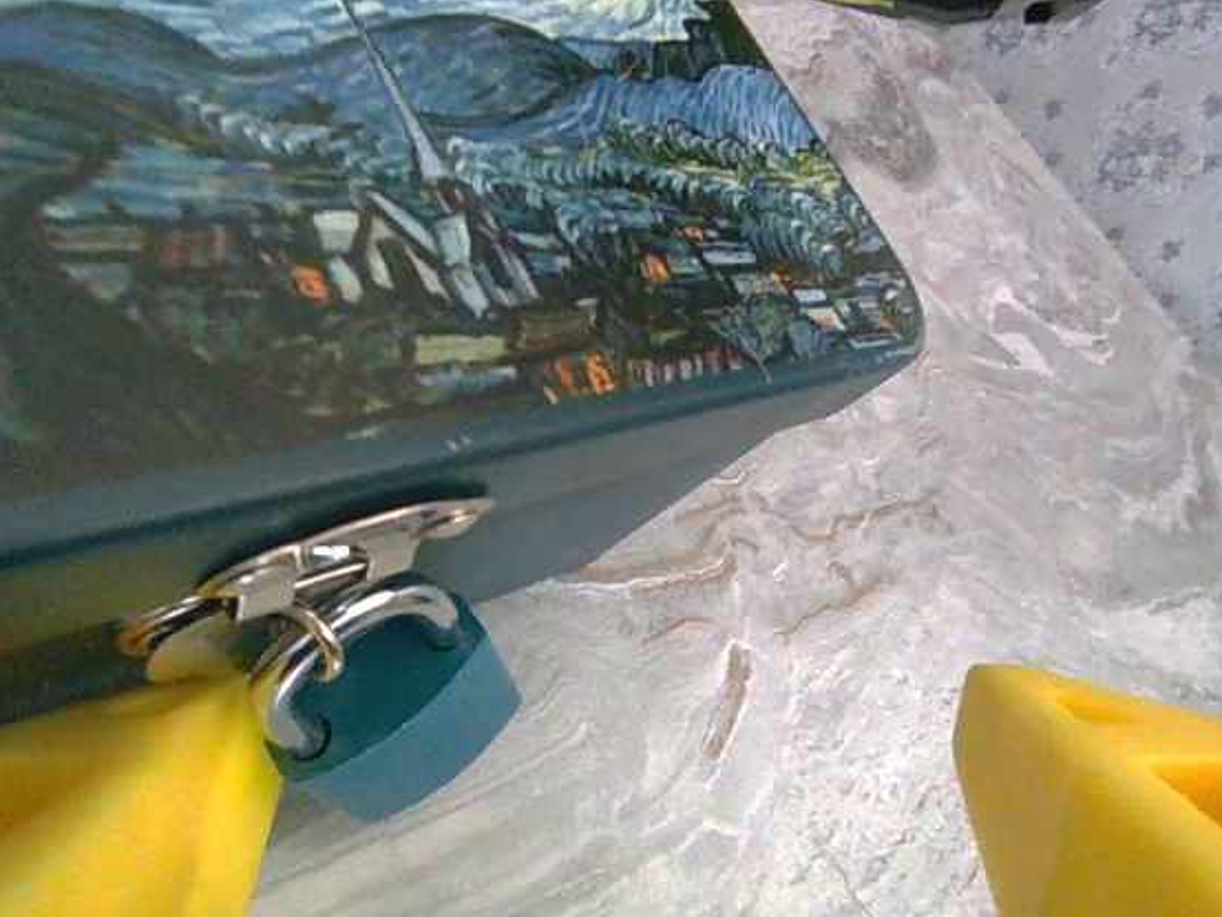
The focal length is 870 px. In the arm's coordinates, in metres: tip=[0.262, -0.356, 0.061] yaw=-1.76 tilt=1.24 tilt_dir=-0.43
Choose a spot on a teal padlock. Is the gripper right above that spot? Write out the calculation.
Teal padlock: pixel (405, 705)
Going straight down, the gripper lands at: (440, 809)
Gap right in the picture ≈ -0.021 m
Gap up in the picture ≈ -0.002 m
Picture right, in the arm's axes = (cos(yaw), sin(yaw)) = (cos(-1.76), sin(-1.76)) = (-0.188, -0.982)
Picture up, in the arm's axes = (-sin(yaw), cos(yaw)) = (0.982, -0.188)
Move = gap right × picture right + gap up × picture up = -0.021 × (-0.188, -0.982) + (-0.002) × (0.982, -0.188) = (0.002, 0.021) m
Goal = tip + move = (0.262, -0.356) + (0.002, 0.021) = (0.264, -0.335) m
Distance to move = √(0.002² + 0.021²) = 0.021 m
Lined up (within 0.02 m)? 0.021 ≥ 0.02, so no
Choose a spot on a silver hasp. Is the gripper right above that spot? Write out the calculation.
Silver hasp: pixel (312, 568)
Going straight down, the gripper lands at: (440, 809)
Gap right in the picture ≈ -0.038 m
Gap up in the picture ≈ -0.001 m
Picture right, in the arm's axes = (cos(yaw), sin(yaw)) = (cos(-1.76), sin(-1.76)) = (-0.188, -0.982)
Picture up, in the arm's axes = (-sin(yaw), cos(yaw)) = (0.982, -0.188)
Move = gap right × picture right + gap up × picture up = -0.038 × (-0.188, -0.982) + (-0.001) × (0.982, -0.188) = (0.006, 0.038) m
Goal = tip + move = (0.262, -0.356) + (0.006, 0.038) = (0.268, -0.318) m
Distance to move = √(0.006² + 0.038²) = 0.038 m
Lined up (within 0.02 m)? 0.038 ≥ 0.02, so no
